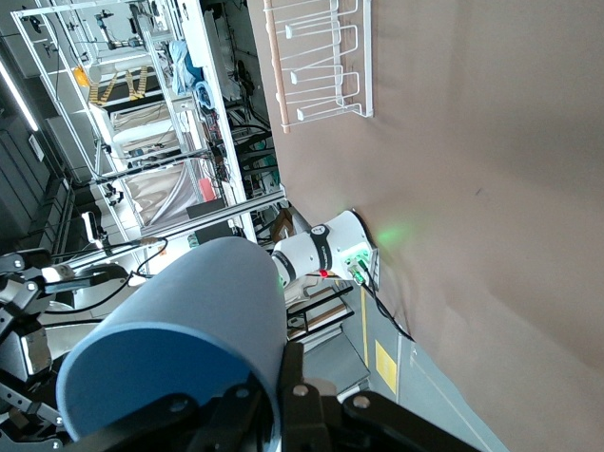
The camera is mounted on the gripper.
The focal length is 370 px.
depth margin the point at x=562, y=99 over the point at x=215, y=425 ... 32.3 cm.
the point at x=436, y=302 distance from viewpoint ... 80.6 cm.
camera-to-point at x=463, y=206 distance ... 62.6 cm.
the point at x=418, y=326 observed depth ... 92.1 cm.
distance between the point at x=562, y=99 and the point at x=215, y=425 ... 49.8 cm.
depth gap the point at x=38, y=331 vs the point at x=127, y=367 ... 29.7 cm.
